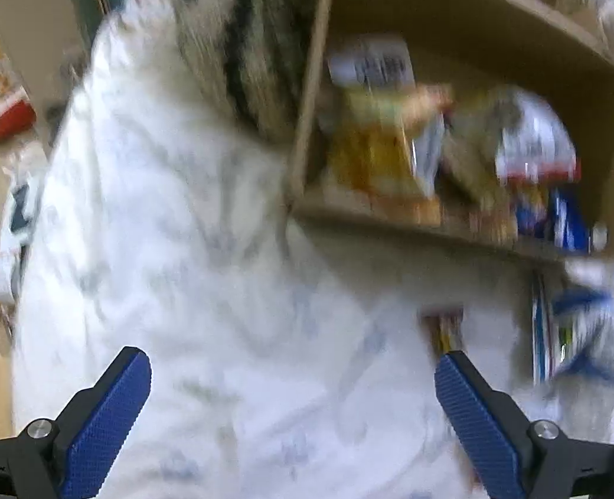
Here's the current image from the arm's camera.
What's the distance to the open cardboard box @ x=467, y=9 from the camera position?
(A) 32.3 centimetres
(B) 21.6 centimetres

B

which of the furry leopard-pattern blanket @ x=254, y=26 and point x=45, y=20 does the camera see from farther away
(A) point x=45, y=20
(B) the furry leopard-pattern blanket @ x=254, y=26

A

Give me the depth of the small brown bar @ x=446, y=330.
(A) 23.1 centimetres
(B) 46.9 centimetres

A

